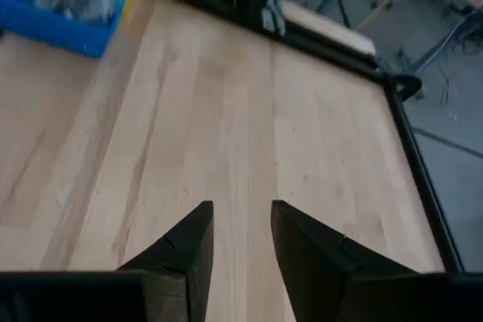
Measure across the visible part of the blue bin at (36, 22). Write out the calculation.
True size ~ 13.8 cm
Opposite edges: (4, 29), (114, 29)
Size in pixels = 114 - 4 = 110 px
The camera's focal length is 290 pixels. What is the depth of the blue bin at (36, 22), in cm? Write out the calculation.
Depth = focal length * true size / size in pixels = 290 * 13.8 / 110 = 36.4 cm
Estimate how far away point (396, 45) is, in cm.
299.1
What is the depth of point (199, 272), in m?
0.070
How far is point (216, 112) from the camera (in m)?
0.440
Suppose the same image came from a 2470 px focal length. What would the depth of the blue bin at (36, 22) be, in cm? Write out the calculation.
Depth = focal length * true size / size in pixels = 2470 * 13.8 / 110 = 309.9 cm
